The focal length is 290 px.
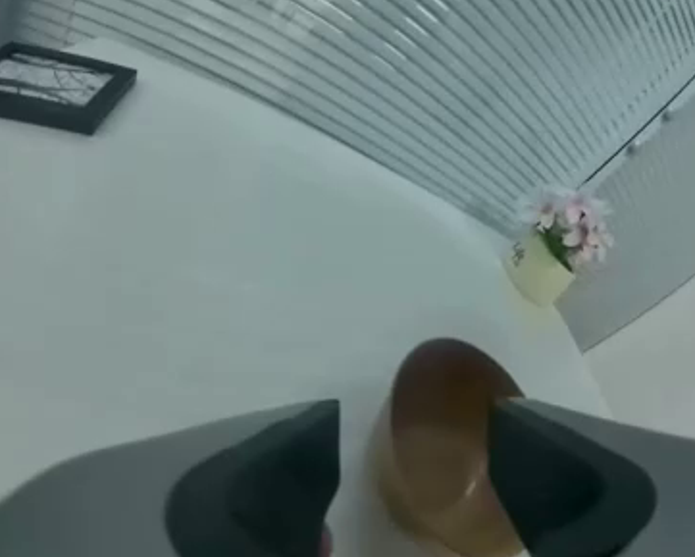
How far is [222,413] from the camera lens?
5.35 inches

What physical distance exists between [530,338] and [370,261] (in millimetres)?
250

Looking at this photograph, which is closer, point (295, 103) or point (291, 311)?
point (291, 311)

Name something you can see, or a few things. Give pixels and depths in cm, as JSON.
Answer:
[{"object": "bowl", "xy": [443, 446], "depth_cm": 18.0}]

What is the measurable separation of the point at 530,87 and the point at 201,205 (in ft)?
1.54

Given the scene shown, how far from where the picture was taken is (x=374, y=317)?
228 mm

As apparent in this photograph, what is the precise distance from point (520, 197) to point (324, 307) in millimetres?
483

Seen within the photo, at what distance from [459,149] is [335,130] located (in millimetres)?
200

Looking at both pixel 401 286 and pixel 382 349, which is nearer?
pixel 382 349

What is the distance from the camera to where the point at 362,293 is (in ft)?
0.78

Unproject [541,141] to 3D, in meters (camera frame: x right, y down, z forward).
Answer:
(0.331, -0.243, 0.400)

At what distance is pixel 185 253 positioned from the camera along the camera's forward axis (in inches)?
6.91

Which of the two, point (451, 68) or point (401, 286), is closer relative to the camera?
point (401, 286)

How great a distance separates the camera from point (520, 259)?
400 millimetres

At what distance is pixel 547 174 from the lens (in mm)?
447

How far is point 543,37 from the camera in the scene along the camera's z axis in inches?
10.81

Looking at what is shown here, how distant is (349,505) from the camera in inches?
5.29

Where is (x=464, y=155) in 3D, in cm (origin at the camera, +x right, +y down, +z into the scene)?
(18.9, -20.7, 42.8)
